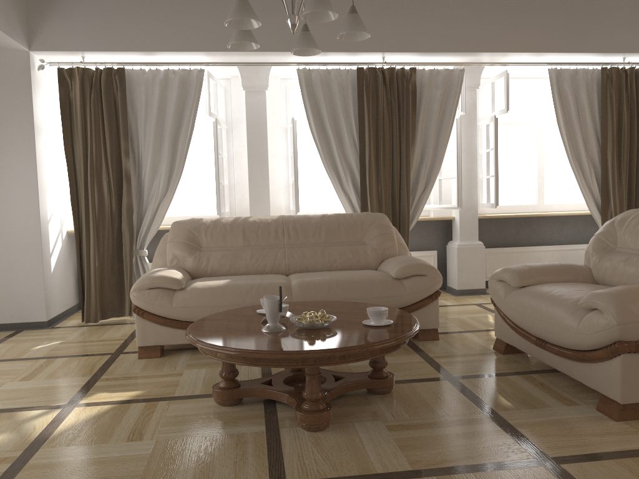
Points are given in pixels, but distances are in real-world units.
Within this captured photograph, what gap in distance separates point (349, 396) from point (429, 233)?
11.3ft

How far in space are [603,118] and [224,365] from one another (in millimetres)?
4481

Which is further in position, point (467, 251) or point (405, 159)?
point (467, 251)

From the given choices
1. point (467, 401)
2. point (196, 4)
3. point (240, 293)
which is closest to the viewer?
point (467, 401)

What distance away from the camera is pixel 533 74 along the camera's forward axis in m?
5.98

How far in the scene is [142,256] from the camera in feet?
16.3

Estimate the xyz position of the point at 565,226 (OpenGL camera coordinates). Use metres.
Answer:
(2.74, 0.15, -6.18)

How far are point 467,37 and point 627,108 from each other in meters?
1.78

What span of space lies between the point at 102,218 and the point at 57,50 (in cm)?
142

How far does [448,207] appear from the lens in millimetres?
5609

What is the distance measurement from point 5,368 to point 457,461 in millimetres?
2893

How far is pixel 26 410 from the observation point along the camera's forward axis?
2.76 m

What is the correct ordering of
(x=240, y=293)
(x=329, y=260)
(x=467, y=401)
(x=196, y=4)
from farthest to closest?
(x=196, y=4)
(x=329, y=260)
(x=240, y=293)
(x=467, y=401)

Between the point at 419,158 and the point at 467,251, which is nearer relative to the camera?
the point at 419,158

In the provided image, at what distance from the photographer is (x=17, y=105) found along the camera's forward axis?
4.55 meters

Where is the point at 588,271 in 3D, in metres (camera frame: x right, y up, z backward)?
(1.64, -0.20, -3.39)

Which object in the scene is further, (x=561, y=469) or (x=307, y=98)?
(x=307, y=98)

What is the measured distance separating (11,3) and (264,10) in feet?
6.41

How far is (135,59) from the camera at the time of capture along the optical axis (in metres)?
4.88

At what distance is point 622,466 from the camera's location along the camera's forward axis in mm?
2009

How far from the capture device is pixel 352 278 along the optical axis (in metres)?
3.82

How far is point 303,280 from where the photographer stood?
3.78 metres

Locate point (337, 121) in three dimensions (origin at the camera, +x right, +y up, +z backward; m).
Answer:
(0.16, 1.09, -5.10)
